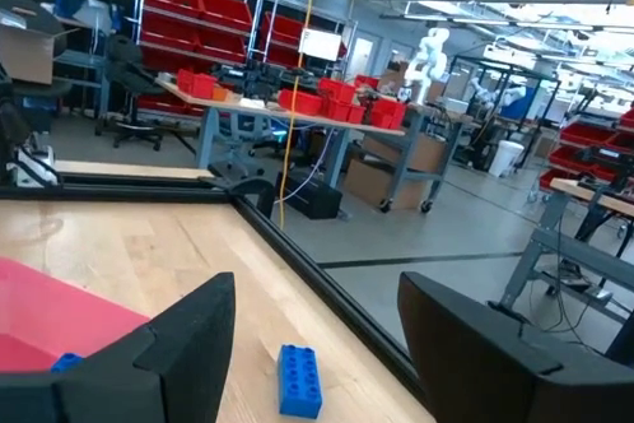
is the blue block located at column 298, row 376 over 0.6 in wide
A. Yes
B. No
A. Yes
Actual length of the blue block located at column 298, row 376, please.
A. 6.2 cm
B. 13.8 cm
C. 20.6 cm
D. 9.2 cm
A. 6.2 cm
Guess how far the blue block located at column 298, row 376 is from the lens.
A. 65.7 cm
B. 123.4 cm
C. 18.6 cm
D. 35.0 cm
D. 35.0 cm
